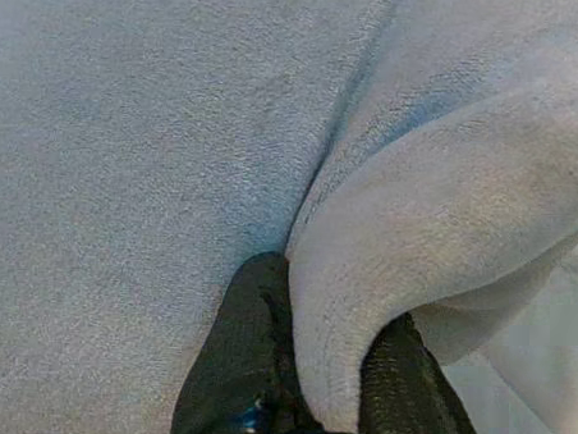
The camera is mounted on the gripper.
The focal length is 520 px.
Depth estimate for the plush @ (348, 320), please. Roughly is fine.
6 centimeters

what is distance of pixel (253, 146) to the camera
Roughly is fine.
10 centimeters

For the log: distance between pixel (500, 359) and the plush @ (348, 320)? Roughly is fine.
29 centimeters

